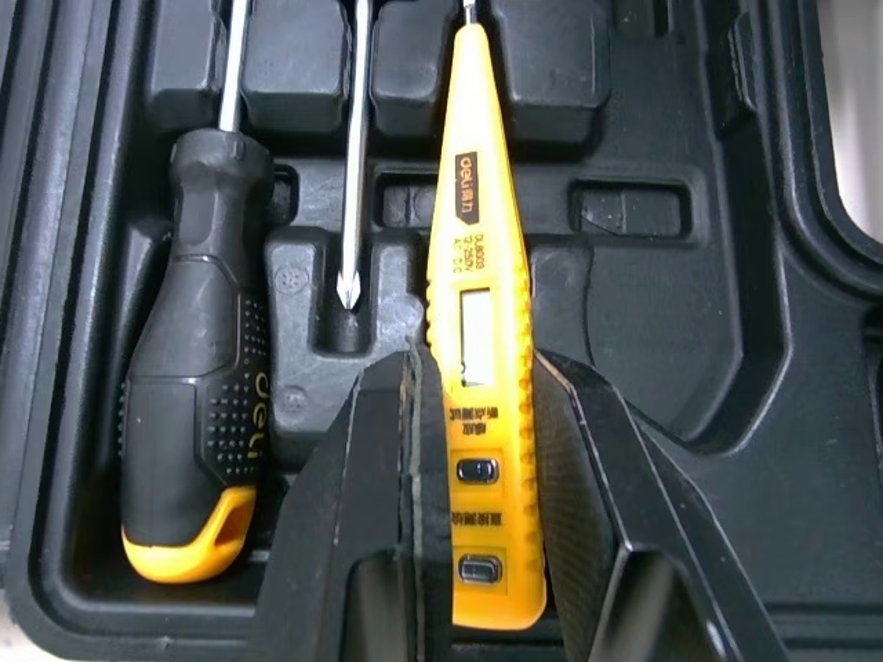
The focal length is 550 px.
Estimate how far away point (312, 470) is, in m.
0.065
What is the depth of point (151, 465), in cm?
9.1
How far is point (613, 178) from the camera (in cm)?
11.9
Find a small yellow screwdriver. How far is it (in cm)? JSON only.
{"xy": [479, 338], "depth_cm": 9.4}
